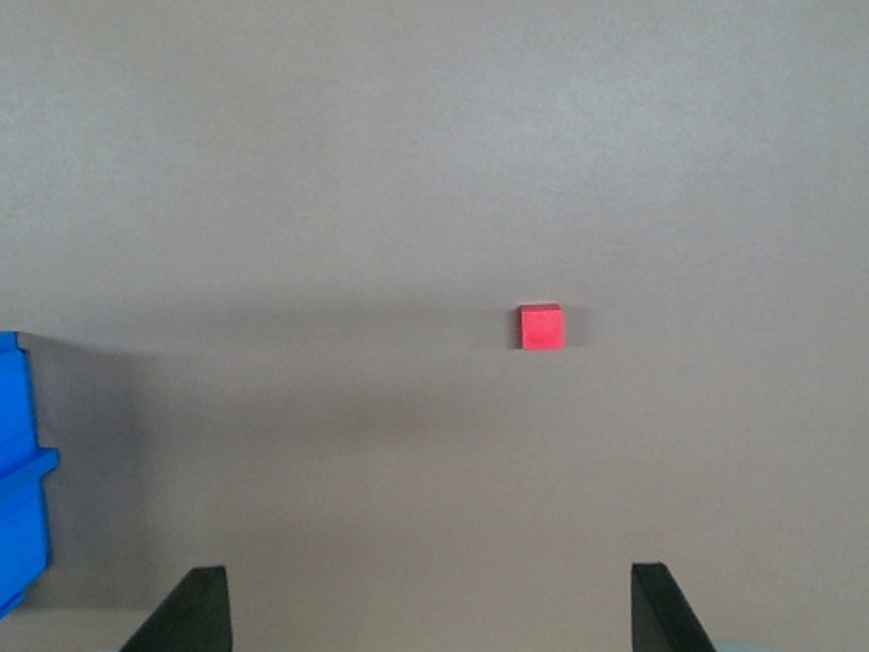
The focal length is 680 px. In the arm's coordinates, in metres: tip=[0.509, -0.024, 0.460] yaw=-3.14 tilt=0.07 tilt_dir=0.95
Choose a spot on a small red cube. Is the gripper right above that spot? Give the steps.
Small red cube: at (540, 319)
Where the gripper would land: (480, 303)
Gap right in the image ≈ 0.052 m
Gap up in the image ≈ -0.010 m
Image right, in the arm's axes = (cos(yaw), sin(yaw)) = (cos(-3.14), sin(-3.14)) = (-1.000, -0.002)
Image up, in the arm's axes = (-sin(yaw), cos(yaw)) = (0.002, -1.000)
Move = gap right * image right + gap up * image up = 0.052 * (-1.000, -0.002) + (-0.010) * (0.002, -1.000) = (-0.052, 0.010) m
Target = tip + move = (0.509, -0.024) + (-0.052, 0.010) = (0.457, -0.014) m
Distance to move = sqrt((-0.052)^2 + 0.010^2) = 0.053 m
Lined up (within 0.02 m)? 0.053 >= 0.02, so no
